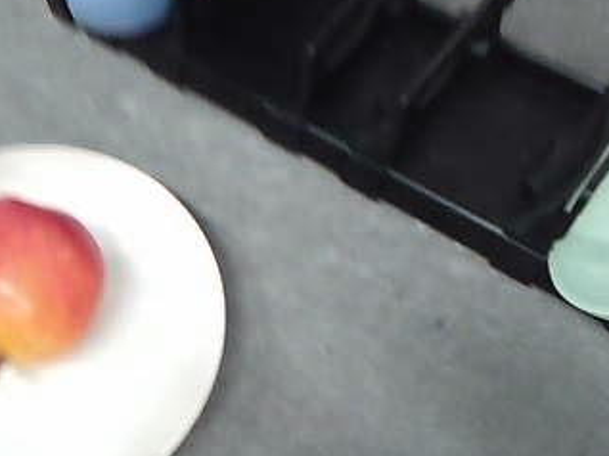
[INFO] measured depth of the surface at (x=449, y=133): 18.8 inches
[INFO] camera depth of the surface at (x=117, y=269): 17.6 inches
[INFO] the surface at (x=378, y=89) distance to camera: 19.3 inches
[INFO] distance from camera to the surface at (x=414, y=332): 16.9 inches
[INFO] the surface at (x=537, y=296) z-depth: 17.2 inches
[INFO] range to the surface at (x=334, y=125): 18.5 inches
